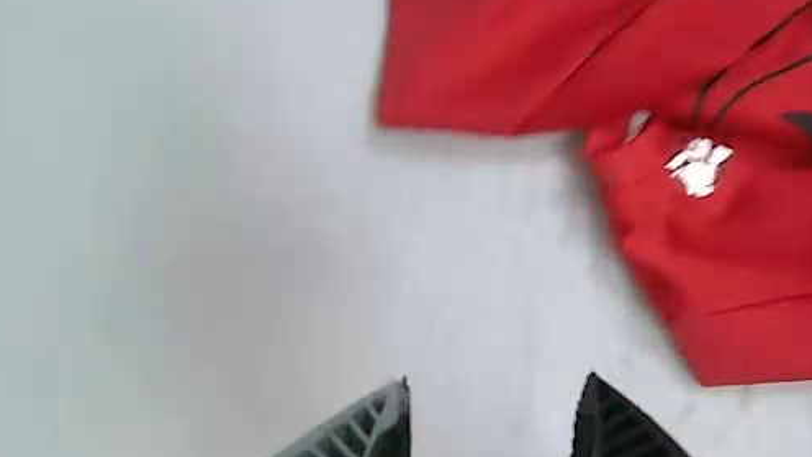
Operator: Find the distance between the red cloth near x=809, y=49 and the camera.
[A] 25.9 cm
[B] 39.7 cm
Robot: A
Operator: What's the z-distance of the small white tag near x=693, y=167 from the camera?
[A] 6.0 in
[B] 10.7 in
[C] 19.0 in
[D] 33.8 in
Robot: B
